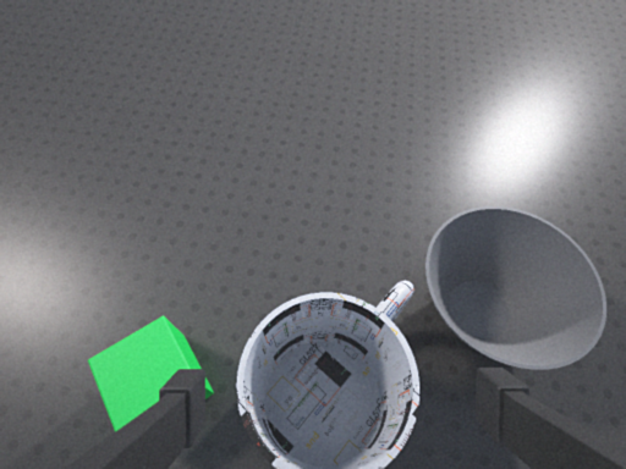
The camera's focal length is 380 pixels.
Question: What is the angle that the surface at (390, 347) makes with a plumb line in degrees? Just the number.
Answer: 1

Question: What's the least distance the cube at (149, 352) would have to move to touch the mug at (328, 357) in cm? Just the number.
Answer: 3

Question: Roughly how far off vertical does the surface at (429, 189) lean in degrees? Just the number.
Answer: 90

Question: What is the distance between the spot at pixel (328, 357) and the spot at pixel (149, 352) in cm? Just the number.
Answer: 11

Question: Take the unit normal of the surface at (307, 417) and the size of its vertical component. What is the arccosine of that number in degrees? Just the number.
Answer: 0

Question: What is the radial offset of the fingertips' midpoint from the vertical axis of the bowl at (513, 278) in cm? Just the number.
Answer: 13

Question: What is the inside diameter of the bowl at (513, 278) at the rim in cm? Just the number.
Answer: 10

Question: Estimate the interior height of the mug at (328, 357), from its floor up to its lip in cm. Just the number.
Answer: 8

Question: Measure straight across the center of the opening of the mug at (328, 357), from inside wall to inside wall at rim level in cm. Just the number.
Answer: 8

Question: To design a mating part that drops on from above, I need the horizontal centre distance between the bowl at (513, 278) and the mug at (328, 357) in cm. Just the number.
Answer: 13

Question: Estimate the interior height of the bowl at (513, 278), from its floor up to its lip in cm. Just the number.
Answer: 5

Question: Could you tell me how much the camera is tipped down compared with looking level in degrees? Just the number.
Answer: 60

